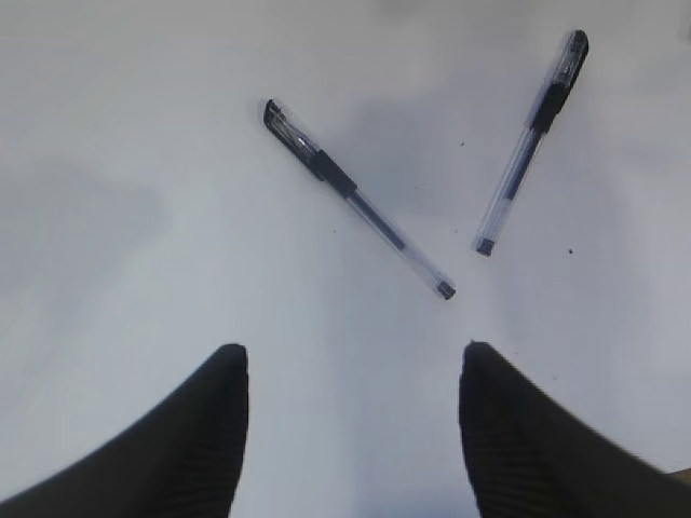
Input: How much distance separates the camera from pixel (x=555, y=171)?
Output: 33 cm
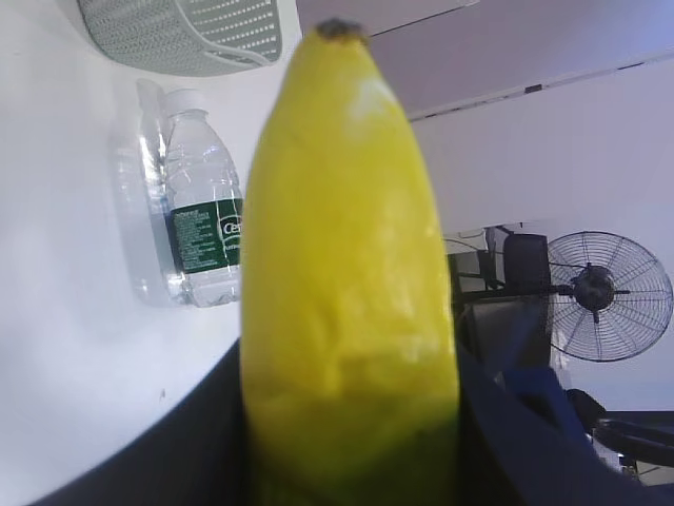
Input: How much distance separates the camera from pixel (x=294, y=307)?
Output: 8 cm
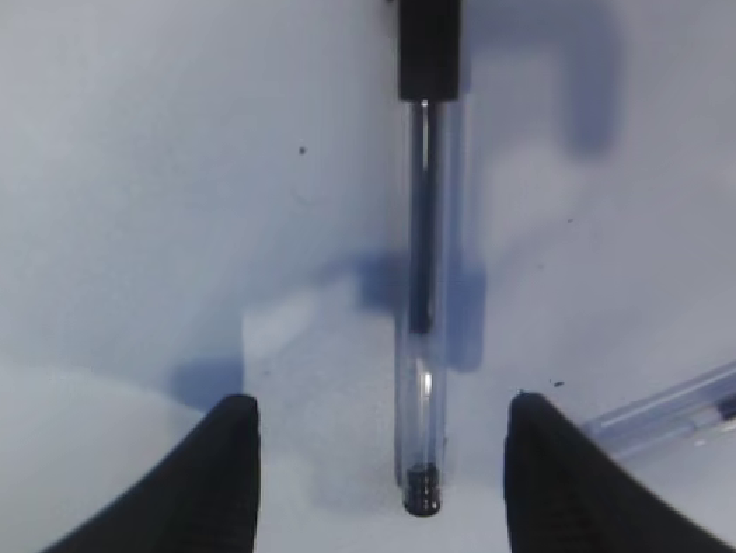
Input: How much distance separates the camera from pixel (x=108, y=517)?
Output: 8 cm
